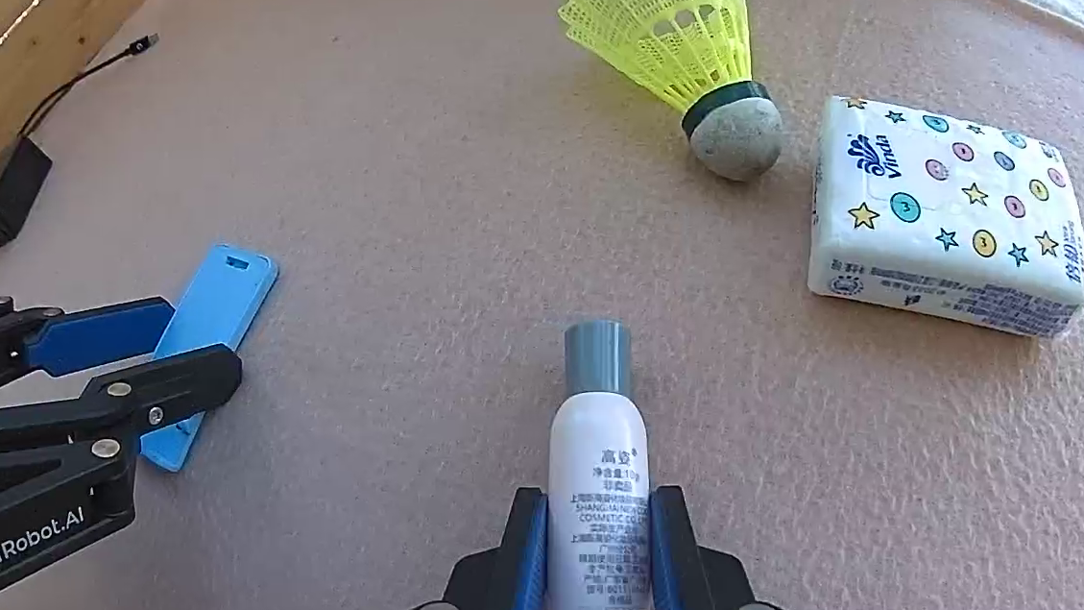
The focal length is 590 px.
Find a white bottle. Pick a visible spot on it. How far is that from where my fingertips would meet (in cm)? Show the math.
Where the fingertips would meet: pixel (601, 516), depth ≈ 12.9 cm
White bottle: pixel (599, 532), depth ≈ 10.9 cm
Ahead = object depth − fingertip depth = 10.9 − 12.9 = -2.0 cm
Right of the fingertips ≈ 0.0 cm
Down from the fingertips ≈ -0.2 cm
Total distance = √(ahead² + right² + down²) = √((-2.0)² + 0.0² + (-0.2)²) = 2.0 cm
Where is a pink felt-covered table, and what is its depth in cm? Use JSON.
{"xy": [402, 148], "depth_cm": 19.2}
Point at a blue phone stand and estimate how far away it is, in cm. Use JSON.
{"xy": [210, 330], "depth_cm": 16.3}
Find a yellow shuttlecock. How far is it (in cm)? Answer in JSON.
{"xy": [676, 23], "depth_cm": 14.7}
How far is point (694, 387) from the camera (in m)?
0.14
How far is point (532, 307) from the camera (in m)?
0.16
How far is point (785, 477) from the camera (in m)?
0.13
